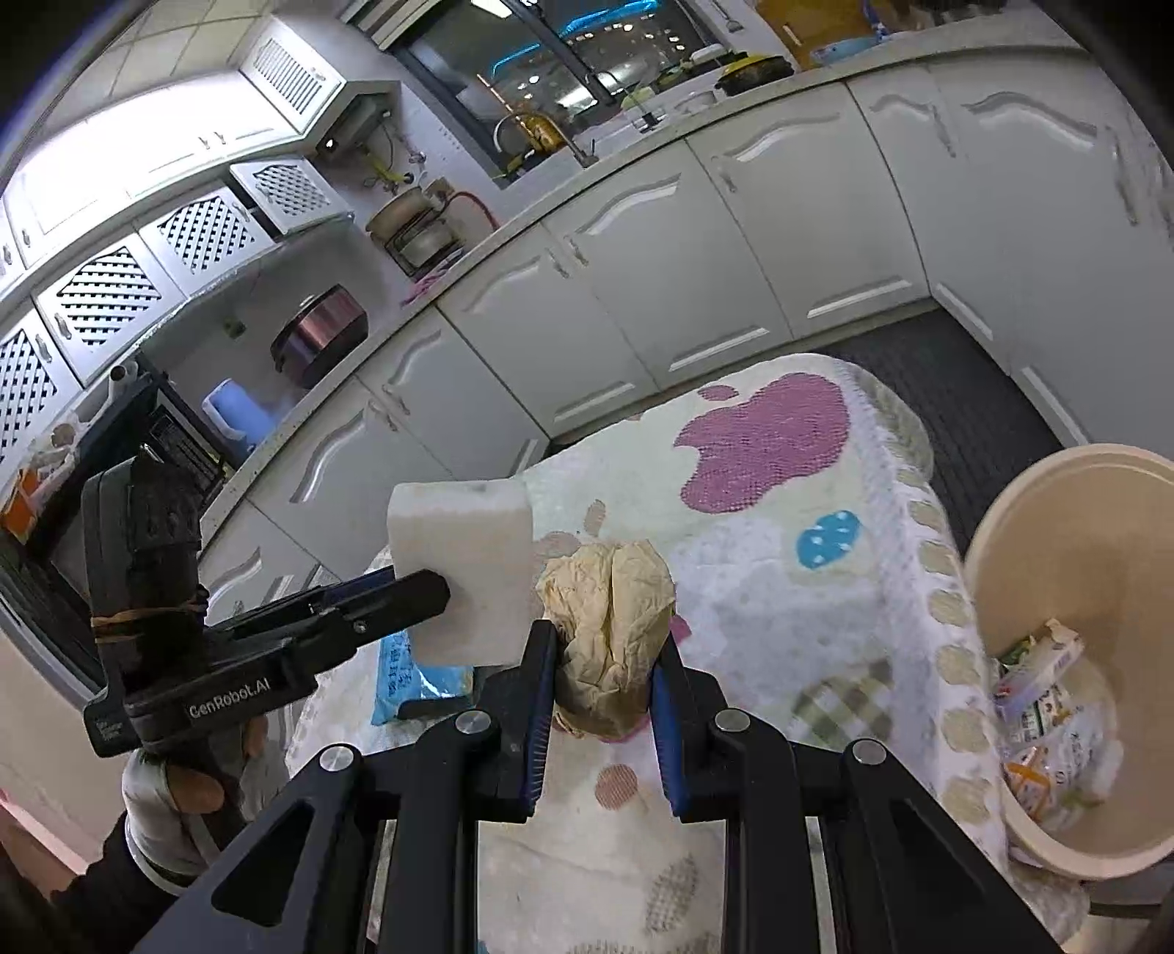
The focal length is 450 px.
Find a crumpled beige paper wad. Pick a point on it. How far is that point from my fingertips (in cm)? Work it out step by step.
Where the fingertips would meet: at (594, 646), depth ≈ 12.9 cm
Crumpled beige paper wad: at (609, 624), depth ≈ 10.8 cm
Forward = object depth - fingertip depth = 10.8 - 12.9 = -2.1 cm
Right of the fingertips ≈ 0.4 cm
Down from the fingertips ≈ -1.2 cm
Total distance = √(forward² + right² + down²) = √((-2.1)² + 0.4² + (-1.2)²) = 2.5 cm
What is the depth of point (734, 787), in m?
0.066
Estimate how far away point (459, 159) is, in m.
1.321
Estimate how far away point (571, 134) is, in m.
1.215
